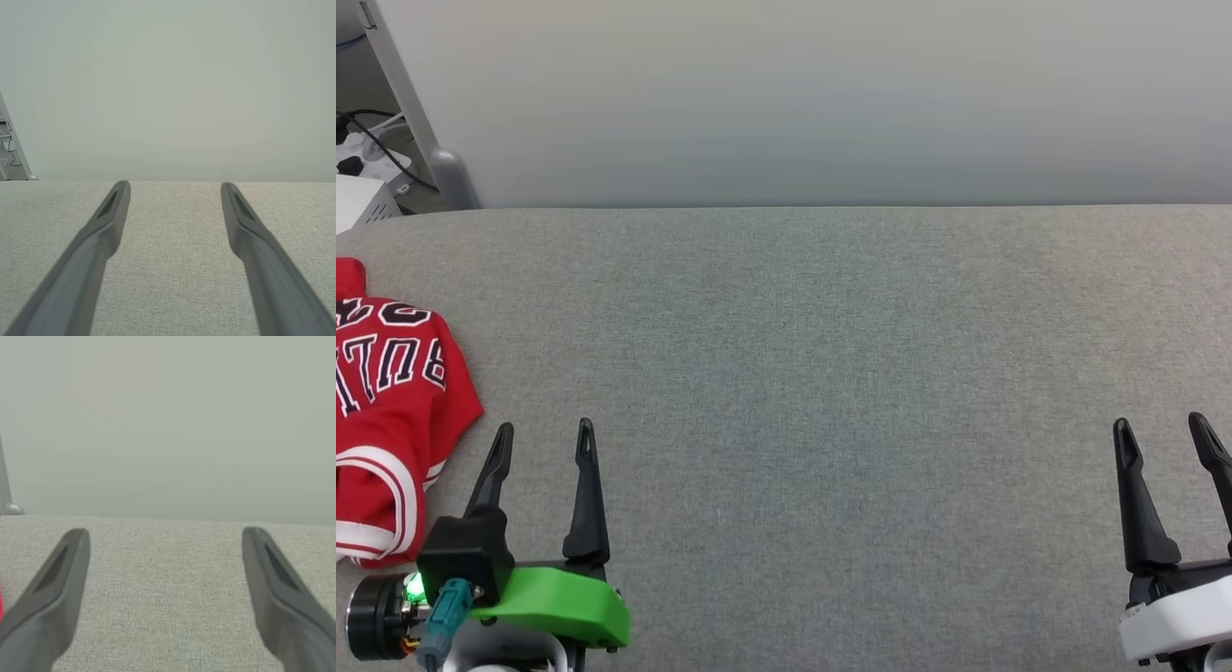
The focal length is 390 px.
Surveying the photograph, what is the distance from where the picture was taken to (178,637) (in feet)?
0.976

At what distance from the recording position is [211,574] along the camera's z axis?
14.64 inches

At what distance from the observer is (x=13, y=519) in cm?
49.3

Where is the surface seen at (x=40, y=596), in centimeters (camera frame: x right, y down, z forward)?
(-2.7, 1.9, 7.8)

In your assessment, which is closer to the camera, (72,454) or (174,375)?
(174,375)

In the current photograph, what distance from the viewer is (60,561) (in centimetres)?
9.0

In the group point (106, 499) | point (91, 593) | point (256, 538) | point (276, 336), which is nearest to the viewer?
point (256, 538)

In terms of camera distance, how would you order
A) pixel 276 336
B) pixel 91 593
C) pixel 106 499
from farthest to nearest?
pixel 106 499 > pixel 276 336 > pixel 91 593

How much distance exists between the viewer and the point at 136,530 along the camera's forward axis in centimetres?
45.9

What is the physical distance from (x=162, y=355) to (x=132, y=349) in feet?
0.163

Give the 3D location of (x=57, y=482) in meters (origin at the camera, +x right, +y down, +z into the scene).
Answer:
(-0.217, -0.041, 0.740)

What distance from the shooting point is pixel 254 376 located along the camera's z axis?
621 millimetres

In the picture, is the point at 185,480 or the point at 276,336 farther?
the point at 185,480

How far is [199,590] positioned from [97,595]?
0.092m

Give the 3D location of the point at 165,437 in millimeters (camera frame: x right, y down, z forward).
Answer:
(-5, -118, 679)

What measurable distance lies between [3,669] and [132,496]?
0.678 m

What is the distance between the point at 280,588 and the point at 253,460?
24.51 inches

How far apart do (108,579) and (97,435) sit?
38.7 centimetres

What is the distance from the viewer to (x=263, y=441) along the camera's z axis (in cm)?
66.8

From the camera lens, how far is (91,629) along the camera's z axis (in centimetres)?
30.2

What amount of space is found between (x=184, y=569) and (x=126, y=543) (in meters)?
0.080

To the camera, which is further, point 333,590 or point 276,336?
point 276,336

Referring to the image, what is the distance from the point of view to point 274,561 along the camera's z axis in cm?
9.2
